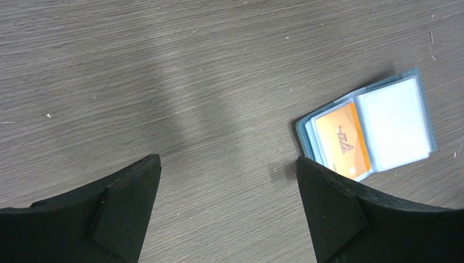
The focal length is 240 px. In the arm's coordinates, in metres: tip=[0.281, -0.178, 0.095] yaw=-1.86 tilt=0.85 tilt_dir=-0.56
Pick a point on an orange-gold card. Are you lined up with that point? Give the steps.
Orange-gold card: pixel (337, 125)
Going straight down, the gripper lands at: (203, 146)
Offset right in the picture ≈ 0.145 m
Offset up in the picture ≈ 0.019 m
Picture right, in the arm's axes = (cos(yaw), sin(yaw)) = (cos(-1.86), sin(-1.86)) = (-0.285, -0.958)
Picture up, in the arm's axes = (-sin(yaw), cos(yaw)) = (0.958, -0.285)
Move = offset right × picture right + offset up × picture up = 0.145 × (-0.285, -0.958) + 0.019 × (0.958, -0.285) = (-0.023, -0.144) m
Target = tip + move = (0.281, -0.178) + (-0.023, -0.144) = (0.258, -0.322) m
Length of the move = √((-0.023)² + (-0.144)²) = 0.146 m
Lined up (within 0.02 m)? 0.146 ≥ 0.02, so no
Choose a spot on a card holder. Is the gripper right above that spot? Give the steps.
Card holder: pixel (395, 131)
Going straight down, the gripper lands at: (203, 146)
Offset right in the picture ≈ 0.211 m
Offset up in the picture ≈ 0.013 m
Picture right, in the arm's axes = (cos(yaw), sin(yaw)) = (cos(-1.86), sin(-1.86)) = (-0.285, -0.958)
Picture up, in the arm's axes = (-sin(yaw), cos(yaw)) = (0.958, -0.285)
Move = offset right × picture right + offset up × picture up = 0.211 × (-0.285, -0.958) + 0.013 × (0.958, -0.285) = (-0.048, -0.206) m
Target = tip + move = (0.281, -0.178) + (-0.048, -0.206) = (0.233, -0.384) m
Length of the move = √((-0.048)² + (-0.206)²) = 0.212 m
Lined up (within 0.02 m)? 0.212 ≥ 0.02, so no
